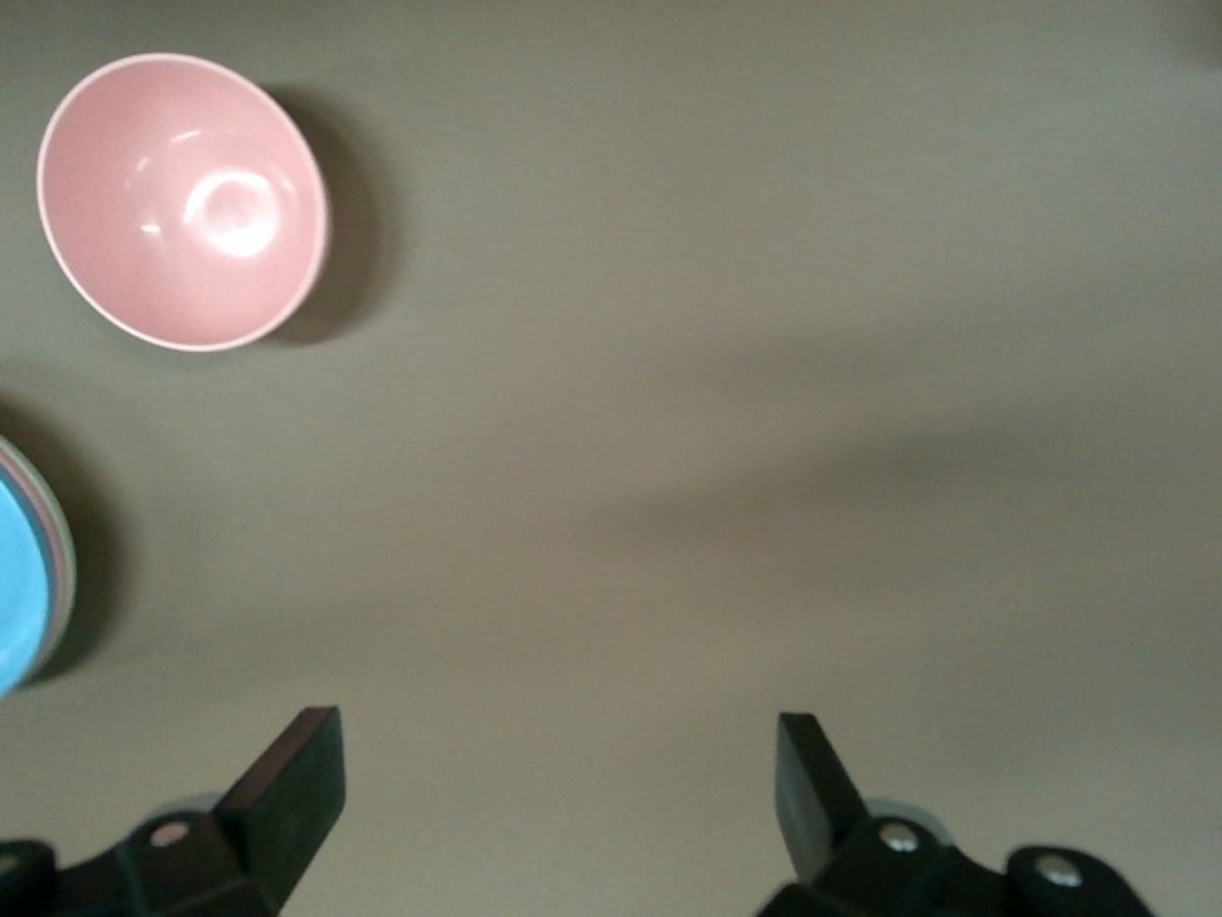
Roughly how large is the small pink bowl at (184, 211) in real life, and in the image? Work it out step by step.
True span ≈ 13.5 cm
Opposite edges: (85, 298), (277, 106)
Apparent span = √((277 − 85)² + (298 − 106)²) = 272 px
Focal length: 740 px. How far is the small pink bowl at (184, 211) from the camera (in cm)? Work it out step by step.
Depth = focal length × true span / apparent span = 740 × 13.5 / 272 = 36.7 cm
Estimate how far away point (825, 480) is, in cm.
44.4
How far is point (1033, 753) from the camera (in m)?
0.49
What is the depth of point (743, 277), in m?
0.42
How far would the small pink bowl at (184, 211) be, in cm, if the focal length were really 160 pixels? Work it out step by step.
Depth = focal length × true span / apparent span = 160 × 13.5 / 272 = 7.9 cm
